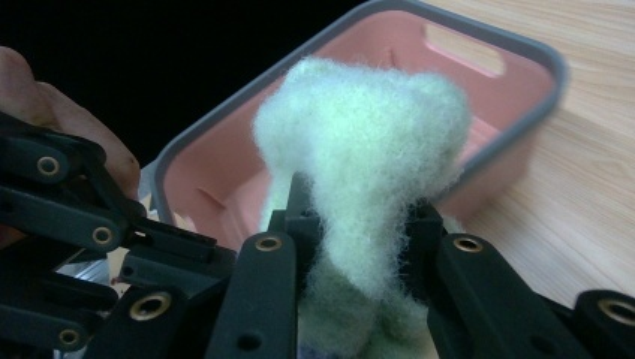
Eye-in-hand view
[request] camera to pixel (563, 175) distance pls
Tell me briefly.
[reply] I'd estimate 236 millimeters.
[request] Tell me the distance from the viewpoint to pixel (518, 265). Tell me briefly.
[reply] 216 millimeters from the camera.
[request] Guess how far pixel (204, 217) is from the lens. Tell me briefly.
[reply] About 306 millimeters from the camera.
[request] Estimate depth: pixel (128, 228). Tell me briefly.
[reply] Around 83 millimeters.
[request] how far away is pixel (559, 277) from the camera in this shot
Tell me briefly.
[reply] 204 millimeters or so.
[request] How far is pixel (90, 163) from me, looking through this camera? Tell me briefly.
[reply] Depth: 91 millimeters.
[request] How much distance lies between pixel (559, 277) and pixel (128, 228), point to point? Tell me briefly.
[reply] About 240 millimeters.
